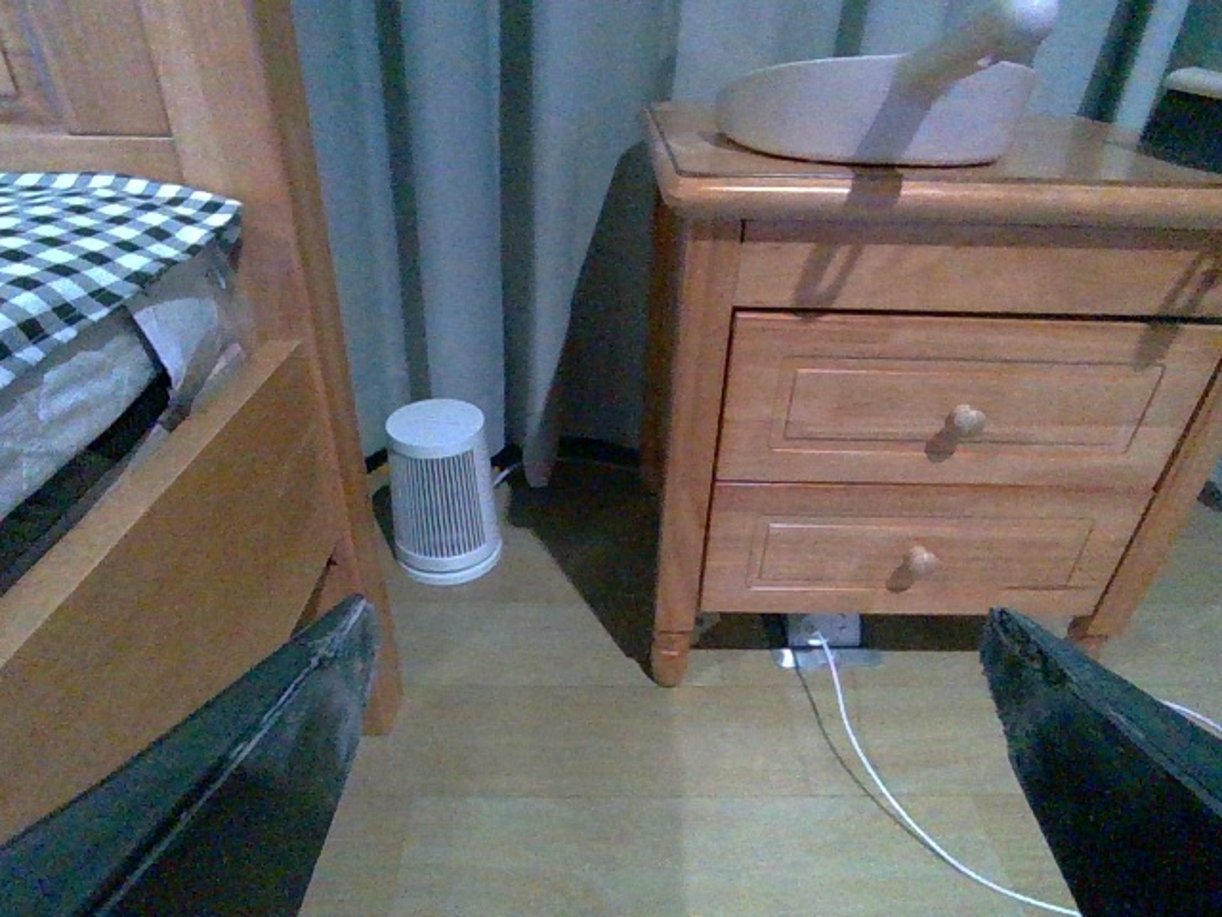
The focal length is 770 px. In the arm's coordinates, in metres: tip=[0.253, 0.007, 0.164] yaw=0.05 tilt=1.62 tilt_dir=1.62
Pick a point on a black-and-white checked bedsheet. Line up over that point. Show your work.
Black-and-white checked bedsheet: at (86, 239)
Where the gripper would land: below the picture
Offset right in the picture ~ -0.260 m
Offset up in the picture ~ 0.295 m
Picture right, in the arm's axes = (cos(yaw), sin(yaw)) = (cos(0.05), sin(0.05)) = (0.999, 0.050)
Picture up, in the arm's axes = (-sin(yaw), cos(yaw)) = (-0.050, 0.999)
Move = offset right * picture right + offset up * picture up = -0.260 * (0.999, 0.050) + 0.295 * (-0.050, 0.999) = (-0.274, 0.282) m
New position = tip + move = (0.253, 0.007) + (-0.274, 0.282) = (-0.021, 0.289) m
Length of the move = sqrt((-0.274)**2 + 0.282**2) = 0.393 m
Lined up before moving (within 0.02 m)? 0.393 >= 0.02, so no
